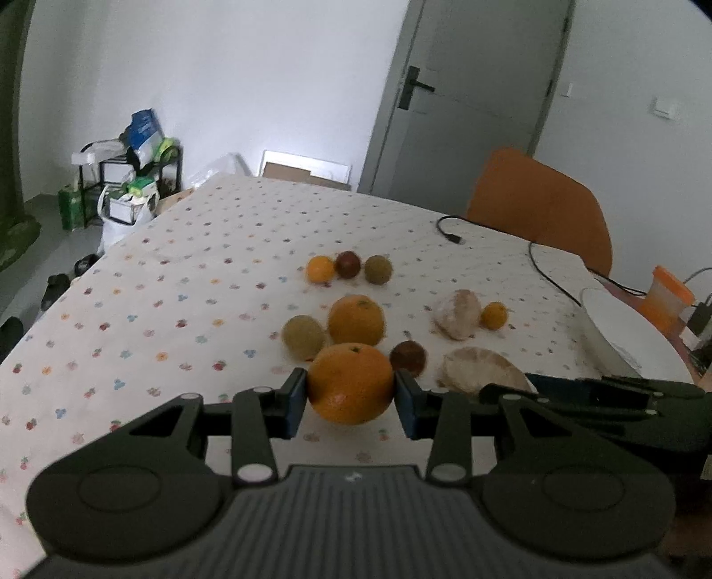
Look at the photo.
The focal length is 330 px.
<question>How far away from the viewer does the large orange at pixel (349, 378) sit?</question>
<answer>about 0.137 m</answer>
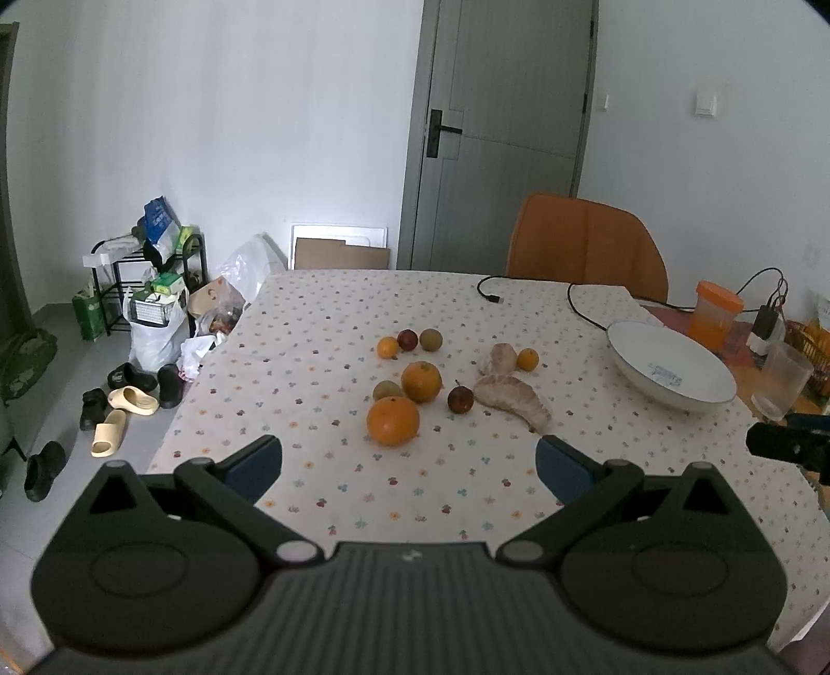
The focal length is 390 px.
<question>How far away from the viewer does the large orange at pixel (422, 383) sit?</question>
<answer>about 0.365 m</answer>
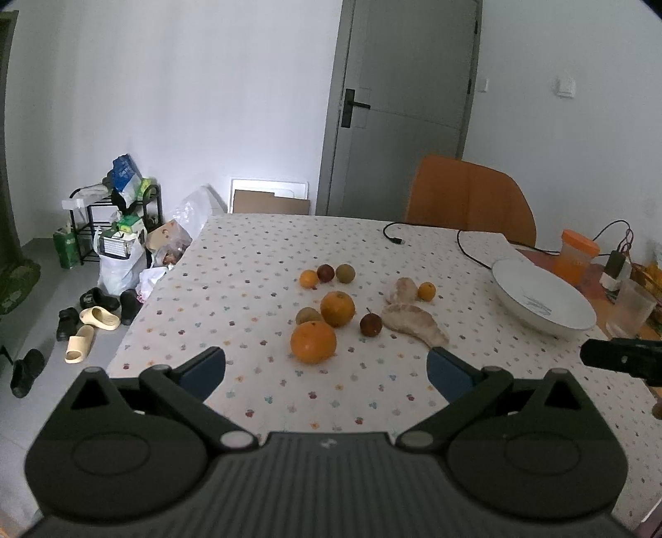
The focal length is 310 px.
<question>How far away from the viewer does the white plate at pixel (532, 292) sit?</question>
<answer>about 0.468 m</answer>
